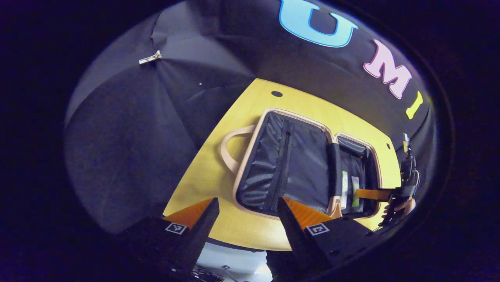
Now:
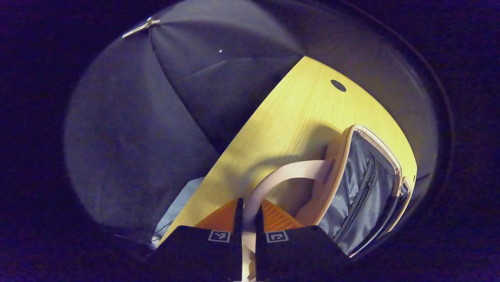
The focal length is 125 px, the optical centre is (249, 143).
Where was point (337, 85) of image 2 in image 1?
[275, 94]
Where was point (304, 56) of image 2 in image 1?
[256, 78]
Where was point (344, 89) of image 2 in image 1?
[281, 95]
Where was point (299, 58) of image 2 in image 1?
[252, 80]
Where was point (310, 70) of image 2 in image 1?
[257, 88]
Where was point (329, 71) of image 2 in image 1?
[272, 85]
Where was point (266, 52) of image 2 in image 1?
[228, 81]
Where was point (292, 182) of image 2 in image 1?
[246, 139]
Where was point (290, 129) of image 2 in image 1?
[243, 120]
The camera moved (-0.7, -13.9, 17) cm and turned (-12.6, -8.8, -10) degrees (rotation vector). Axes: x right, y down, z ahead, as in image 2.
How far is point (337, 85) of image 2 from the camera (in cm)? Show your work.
Match in image 1: (275, 94)
Lens distortion: too large to triangulate
Estimated depth ≈ 26.2 cm
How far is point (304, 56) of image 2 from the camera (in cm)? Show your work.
Match in image 1: (256, 78)
Lens distortion: too large to triangulate
Estimated depth ≈ 31.5 cm
